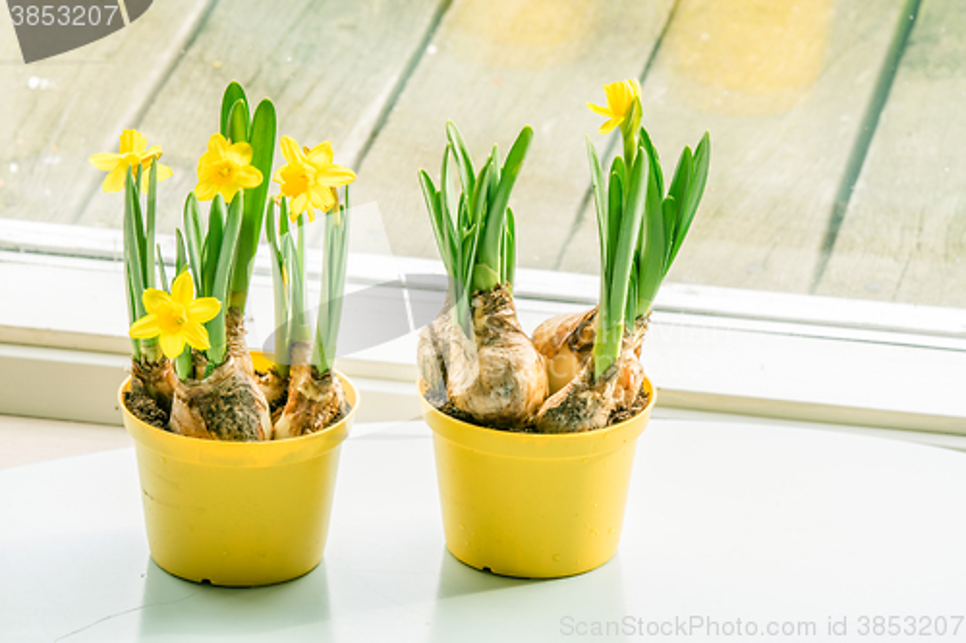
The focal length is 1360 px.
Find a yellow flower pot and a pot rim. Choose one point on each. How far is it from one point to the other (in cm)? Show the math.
Yellow flower pot: pixel (236, 501), depth ≈ 69.8 cm
Pot rim: pixel (240, 448), depth ≈ 68.3 cm
Offset in the image plane ≈ 2.9 cm
Depth offset = 69.8 − 68.3 = 1.5 cm
Total distance = √(offset in the image plane² + depth offset²) = √(2.9² + 1.5²) = 3.3 cm
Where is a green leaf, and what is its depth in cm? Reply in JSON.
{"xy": [254, 201], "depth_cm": 68.1}
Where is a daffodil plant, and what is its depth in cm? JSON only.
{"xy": [480, 294], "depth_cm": 71.3}
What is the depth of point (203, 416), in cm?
68.3
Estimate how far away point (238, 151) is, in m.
0.653
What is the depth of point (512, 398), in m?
0.708
